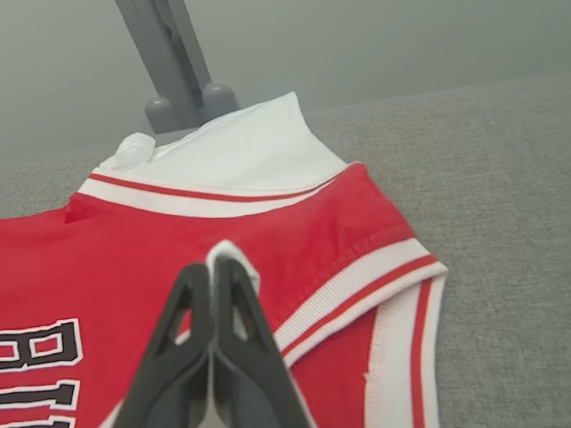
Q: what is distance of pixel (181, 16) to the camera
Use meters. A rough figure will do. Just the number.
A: 0.56
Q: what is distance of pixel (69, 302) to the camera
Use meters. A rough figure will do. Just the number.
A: 0.22
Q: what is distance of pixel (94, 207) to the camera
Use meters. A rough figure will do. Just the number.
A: 0.26
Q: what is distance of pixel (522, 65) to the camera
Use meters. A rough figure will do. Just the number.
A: 0.57
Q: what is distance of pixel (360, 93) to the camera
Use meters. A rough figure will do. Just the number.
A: 0.61
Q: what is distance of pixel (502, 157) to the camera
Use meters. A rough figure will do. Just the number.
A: 0.25
